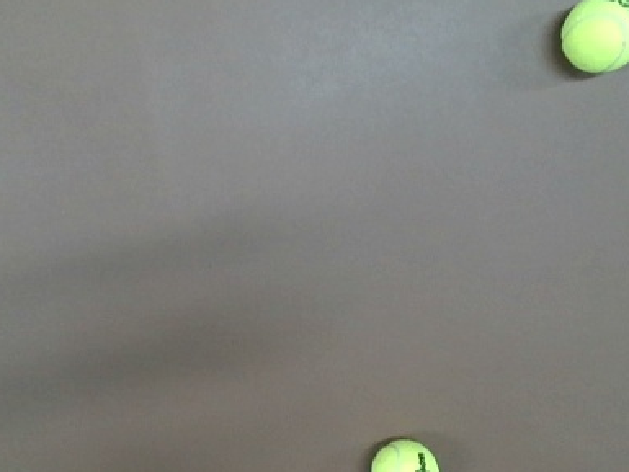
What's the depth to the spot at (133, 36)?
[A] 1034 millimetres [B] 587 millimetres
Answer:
B
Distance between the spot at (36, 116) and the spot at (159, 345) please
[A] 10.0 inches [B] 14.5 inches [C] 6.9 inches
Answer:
A
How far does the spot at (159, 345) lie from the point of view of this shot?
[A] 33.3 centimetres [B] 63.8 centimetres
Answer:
B
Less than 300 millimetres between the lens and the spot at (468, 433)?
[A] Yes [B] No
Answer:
B
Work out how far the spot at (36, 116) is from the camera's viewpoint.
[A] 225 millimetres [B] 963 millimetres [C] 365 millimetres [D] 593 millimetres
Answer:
D
